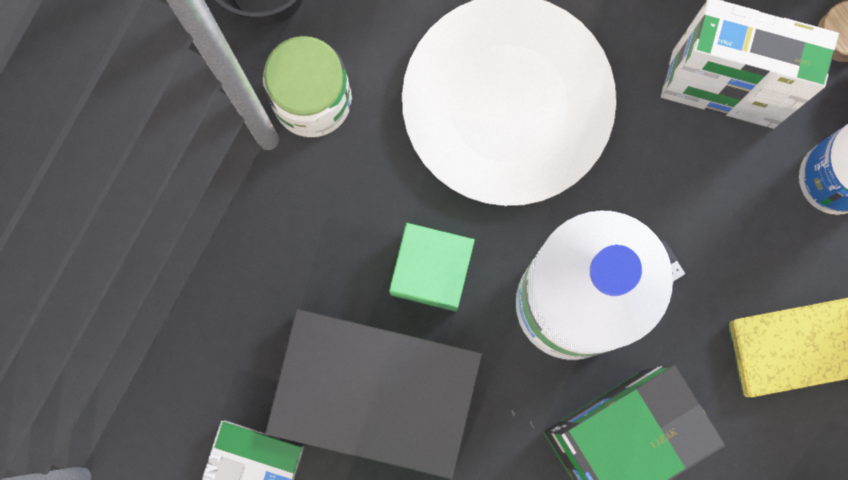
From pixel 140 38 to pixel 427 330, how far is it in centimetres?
45.4

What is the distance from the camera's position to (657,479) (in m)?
1.119

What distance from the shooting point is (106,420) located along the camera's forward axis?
50.59 inches

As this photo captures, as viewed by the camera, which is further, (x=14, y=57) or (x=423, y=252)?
(x=423, y=252)

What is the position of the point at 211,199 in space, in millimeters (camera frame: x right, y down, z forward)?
(-164, -31, 1302)

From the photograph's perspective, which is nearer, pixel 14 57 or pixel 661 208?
pixel 14 57

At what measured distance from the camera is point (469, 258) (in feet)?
4.123

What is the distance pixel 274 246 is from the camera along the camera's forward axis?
131.0 centimetres

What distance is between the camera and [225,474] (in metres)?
1.266

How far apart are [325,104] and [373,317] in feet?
0.594

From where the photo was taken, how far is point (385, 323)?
4.278 ft

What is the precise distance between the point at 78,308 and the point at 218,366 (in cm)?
27.9

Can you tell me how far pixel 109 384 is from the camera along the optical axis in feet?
4.225

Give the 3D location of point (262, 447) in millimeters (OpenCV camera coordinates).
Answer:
(-122, 156, 1268)

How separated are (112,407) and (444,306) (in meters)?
0.265

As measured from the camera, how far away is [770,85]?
3.890 ft

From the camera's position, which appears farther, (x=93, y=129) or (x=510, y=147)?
(x=510, y=147)

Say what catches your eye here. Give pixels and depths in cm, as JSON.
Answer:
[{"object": "plate", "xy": [509, 100], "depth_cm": 131.7}, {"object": "box", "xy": [374, 394], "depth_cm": 125.7}]
